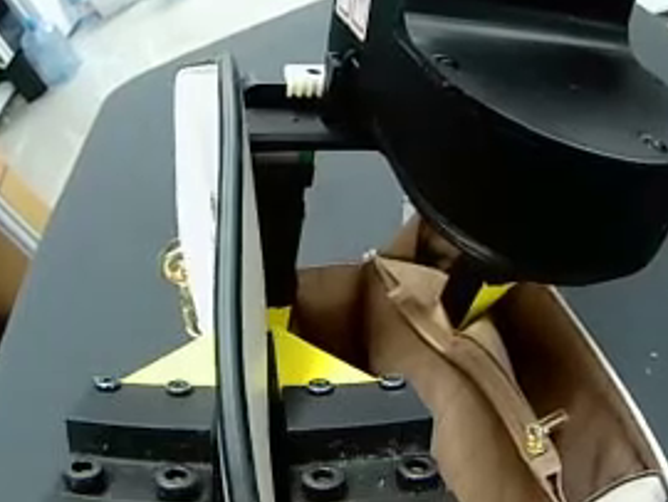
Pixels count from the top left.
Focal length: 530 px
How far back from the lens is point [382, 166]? ~43.4 centimeters
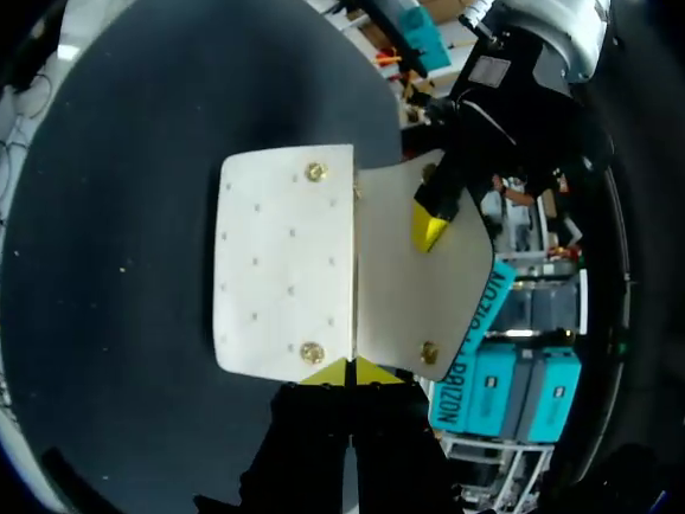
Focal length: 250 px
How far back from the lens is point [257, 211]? ~20.9 centimeters
